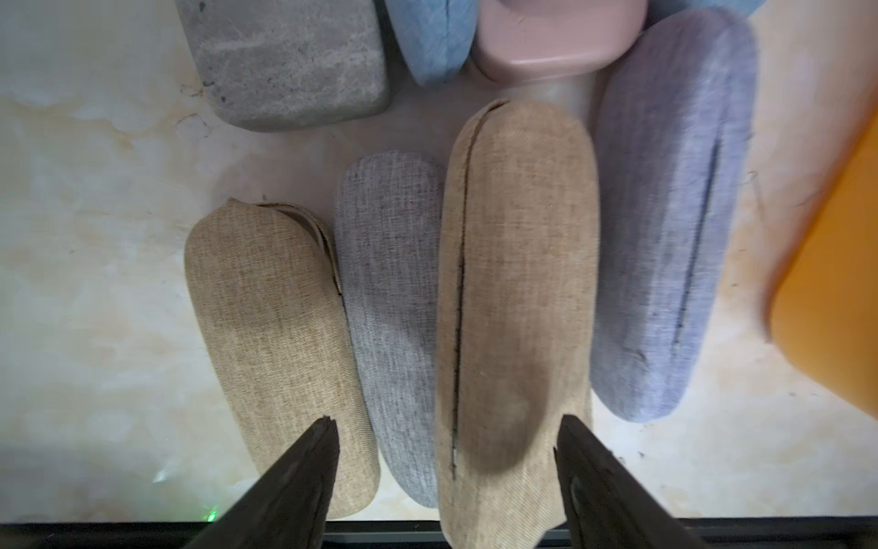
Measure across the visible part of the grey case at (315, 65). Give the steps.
True size ≈ 6.3 cm
Opposite edges: (195, 65), (384, 65)
Size in the image = 384 - 195 = 189 px
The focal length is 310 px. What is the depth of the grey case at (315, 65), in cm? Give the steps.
Distance from the camera = focal length × true size / size in the image = 310 × 6.3 / 189 = 10.3 cm
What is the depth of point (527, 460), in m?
0.10
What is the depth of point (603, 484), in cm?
6.7
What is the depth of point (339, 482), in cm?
14.8
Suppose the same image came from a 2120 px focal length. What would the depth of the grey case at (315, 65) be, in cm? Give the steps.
Distance from the camera = focal length × true size / size in the image = 2120 × 6.3 / 189 = 70.7 cm
